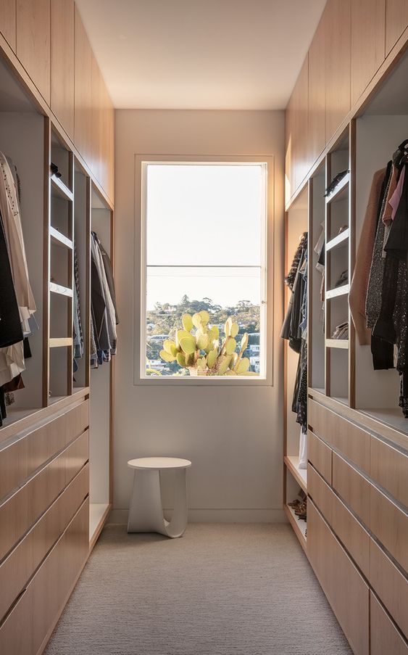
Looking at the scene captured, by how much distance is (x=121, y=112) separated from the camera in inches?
175

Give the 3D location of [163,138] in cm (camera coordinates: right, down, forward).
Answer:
(-28, -128, 444)

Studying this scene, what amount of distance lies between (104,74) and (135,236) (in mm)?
1080

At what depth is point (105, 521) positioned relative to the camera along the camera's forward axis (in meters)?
4.17

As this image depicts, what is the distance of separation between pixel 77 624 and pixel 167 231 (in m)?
2.69

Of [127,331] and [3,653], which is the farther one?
[127,331]

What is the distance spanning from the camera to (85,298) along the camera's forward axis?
340cm

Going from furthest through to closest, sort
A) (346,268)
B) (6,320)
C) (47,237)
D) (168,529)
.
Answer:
(168,529) → (346,268) → (47,237) → (6,320)

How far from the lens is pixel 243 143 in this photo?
4.45 meters

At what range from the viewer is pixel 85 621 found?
2.75m

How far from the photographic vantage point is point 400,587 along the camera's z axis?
70.2 inches

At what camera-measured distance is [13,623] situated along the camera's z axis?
197cm

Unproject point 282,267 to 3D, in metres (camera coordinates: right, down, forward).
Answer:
(0.53, -0.41, 4.46)

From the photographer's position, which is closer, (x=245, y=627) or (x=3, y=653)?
(x=3, y=653)

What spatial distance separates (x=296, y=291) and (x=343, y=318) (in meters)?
0.81

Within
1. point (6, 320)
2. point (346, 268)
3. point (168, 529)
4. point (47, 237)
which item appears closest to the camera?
point (6, 320)

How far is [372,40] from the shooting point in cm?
214

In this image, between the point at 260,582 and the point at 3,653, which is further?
the point at 260,582

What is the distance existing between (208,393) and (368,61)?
2.64m

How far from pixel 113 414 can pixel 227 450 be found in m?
0.81

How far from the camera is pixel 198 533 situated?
4.10 meters

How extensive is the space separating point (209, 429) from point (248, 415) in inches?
10.9

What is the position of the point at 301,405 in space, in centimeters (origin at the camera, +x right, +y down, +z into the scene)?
(52, 41, 348)
